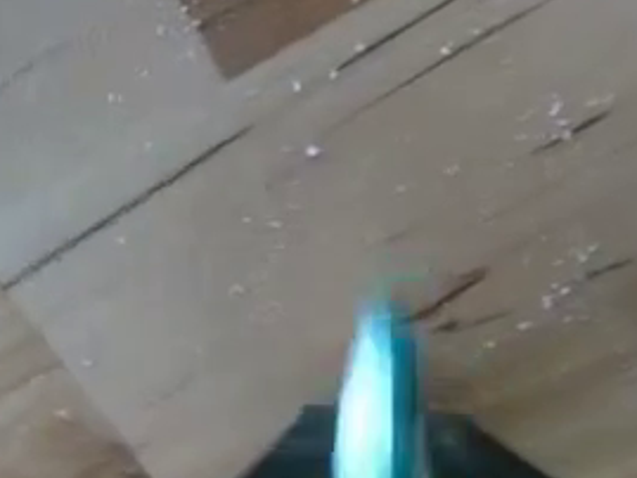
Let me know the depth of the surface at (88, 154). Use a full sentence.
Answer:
The distance from the camera to the surface at (88, 154) is 85mm.
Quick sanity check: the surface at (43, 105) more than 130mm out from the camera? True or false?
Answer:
False
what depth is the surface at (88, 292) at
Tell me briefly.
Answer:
The camera depth at the surface at (88, 292) is 91mm.
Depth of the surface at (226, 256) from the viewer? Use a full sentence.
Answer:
The camera sees the surface at (226, 256) at a depth of 89mm.
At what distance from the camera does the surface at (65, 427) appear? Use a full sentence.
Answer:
Along the camera's viewing axis, the surface at (65, 427) is 98mm out.
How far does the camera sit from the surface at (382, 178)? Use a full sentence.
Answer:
The z-distance from the camera to the surface at (382, 178) is 84mm.
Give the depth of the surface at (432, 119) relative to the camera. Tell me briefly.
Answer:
The camera is separated from the surface at (432, 119) by 82mm.
